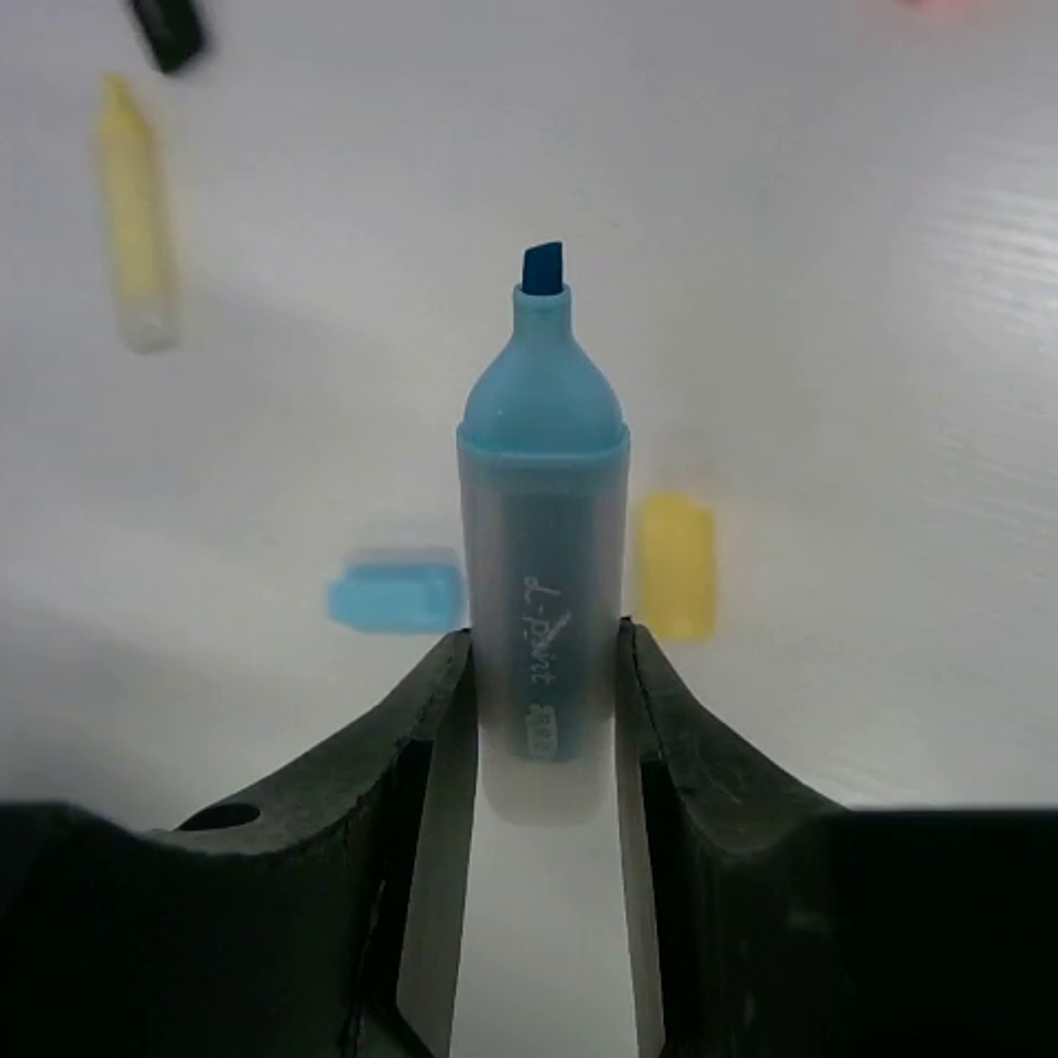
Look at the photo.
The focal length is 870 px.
Can u tell how long the yellow marker at column 131, row 186 is
[A] 105 millimetres [B] 59 millimetres [C] 186 millimetres
A
